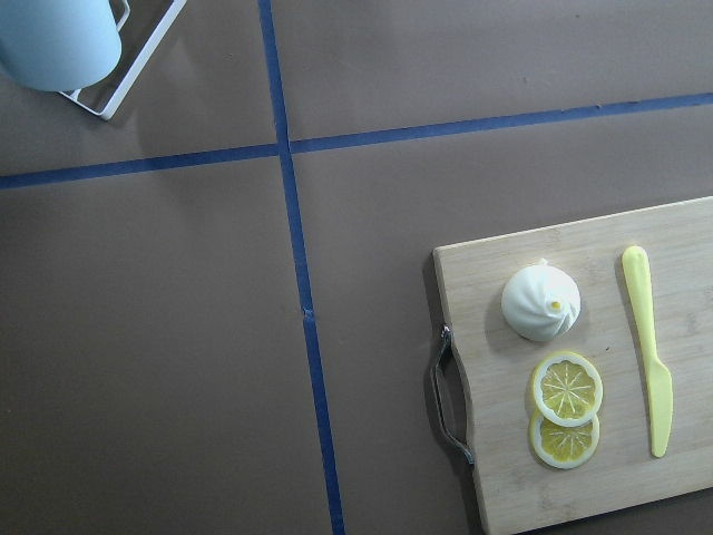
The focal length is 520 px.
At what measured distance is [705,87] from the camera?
0.452 metres

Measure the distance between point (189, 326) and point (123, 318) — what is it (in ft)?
0.171

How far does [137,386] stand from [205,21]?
0.976 ft

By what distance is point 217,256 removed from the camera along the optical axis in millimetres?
417

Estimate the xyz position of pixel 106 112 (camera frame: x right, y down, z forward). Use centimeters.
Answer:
(-19.7, -12.4, 40.6)

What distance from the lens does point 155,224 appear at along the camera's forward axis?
41.3cm

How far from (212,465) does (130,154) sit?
0.841ft

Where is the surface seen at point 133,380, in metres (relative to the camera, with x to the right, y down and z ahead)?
(-0.177, 0.087, 0.410)

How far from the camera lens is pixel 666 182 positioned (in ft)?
1.469

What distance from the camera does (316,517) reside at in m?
0.420

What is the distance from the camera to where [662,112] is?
17.66 inches

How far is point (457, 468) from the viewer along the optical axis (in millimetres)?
430

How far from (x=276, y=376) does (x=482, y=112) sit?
27.8 cm

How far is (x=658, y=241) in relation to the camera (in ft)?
1.420

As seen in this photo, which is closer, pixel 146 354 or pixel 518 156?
pixel 146 354

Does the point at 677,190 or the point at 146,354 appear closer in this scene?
the point at 146,354

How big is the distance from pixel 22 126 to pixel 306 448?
0.341m

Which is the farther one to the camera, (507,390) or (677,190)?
(677,190)

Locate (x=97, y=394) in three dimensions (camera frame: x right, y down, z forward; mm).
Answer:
(-204, 97, 408)

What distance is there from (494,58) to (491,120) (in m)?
0.053

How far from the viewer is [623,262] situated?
42.7 centimetres
